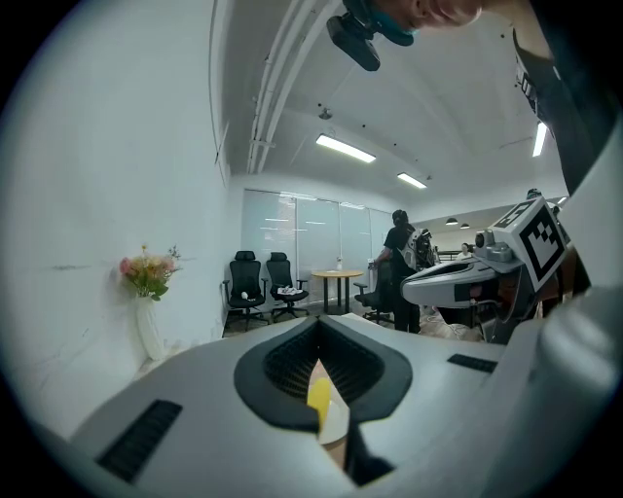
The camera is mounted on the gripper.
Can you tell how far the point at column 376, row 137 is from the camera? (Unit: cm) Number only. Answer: 258
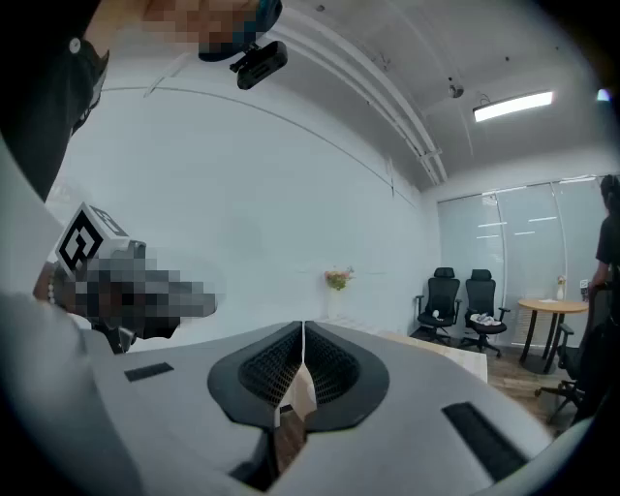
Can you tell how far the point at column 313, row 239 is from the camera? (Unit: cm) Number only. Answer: 94
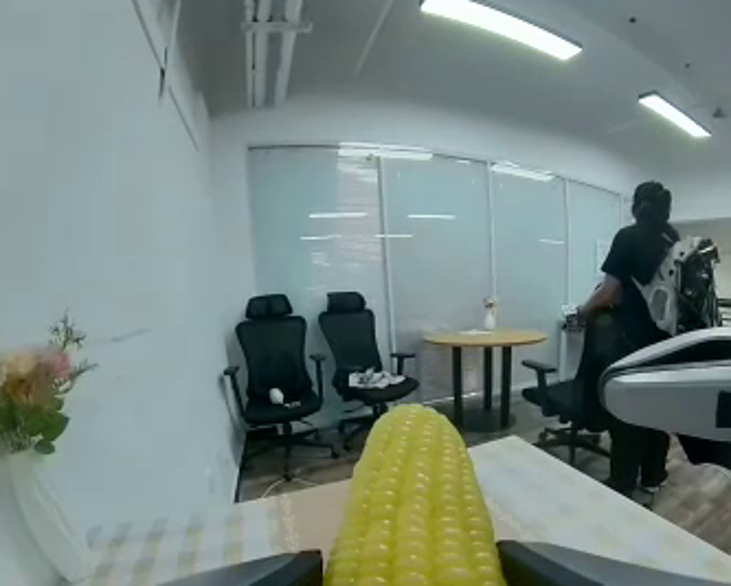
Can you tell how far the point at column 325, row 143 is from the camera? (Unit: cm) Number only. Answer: 263
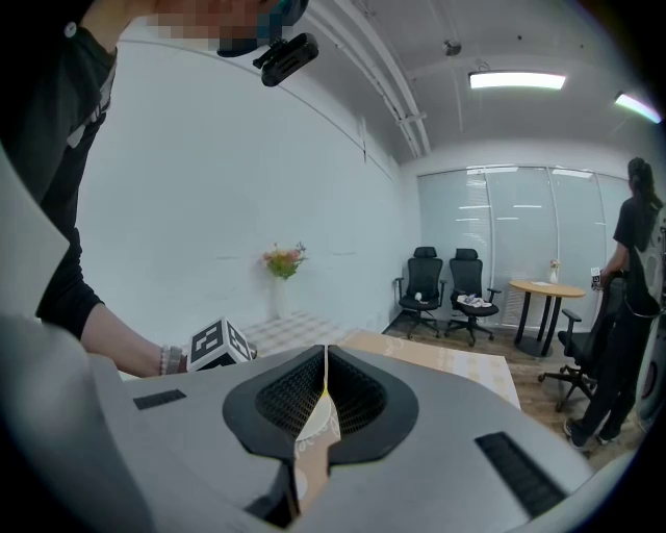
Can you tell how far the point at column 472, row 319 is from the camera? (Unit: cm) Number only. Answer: 149
